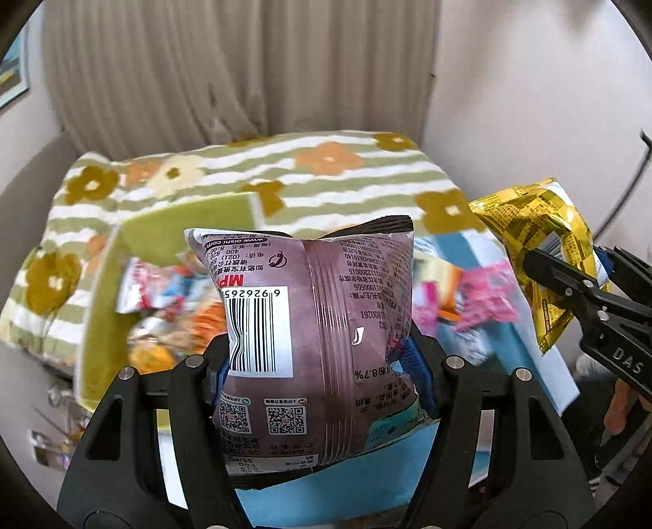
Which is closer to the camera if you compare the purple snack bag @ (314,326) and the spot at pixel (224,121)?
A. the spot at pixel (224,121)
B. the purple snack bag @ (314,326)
B. the purple snack bag @ (314,326)

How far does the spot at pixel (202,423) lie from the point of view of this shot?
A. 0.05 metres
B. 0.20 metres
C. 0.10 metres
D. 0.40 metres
A. 0.05 metres

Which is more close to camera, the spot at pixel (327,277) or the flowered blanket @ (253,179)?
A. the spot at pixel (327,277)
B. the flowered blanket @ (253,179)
A. the spot at pixel (327,277)

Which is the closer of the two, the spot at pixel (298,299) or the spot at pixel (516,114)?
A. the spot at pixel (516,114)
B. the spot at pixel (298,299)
B. the spot at pixel (298,299)

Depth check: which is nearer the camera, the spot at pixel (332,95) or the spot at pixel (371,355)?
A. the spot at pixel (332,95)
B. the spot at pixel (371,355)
B. the spot at pixel (371,355)

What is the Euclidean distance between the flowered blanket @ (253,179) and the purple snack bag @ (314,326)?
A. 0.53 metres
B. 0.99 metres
B. 0.99 metres

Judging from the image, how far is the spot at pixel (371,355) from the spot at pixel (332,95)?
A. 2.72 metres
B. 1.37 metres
B. 1.37 metres

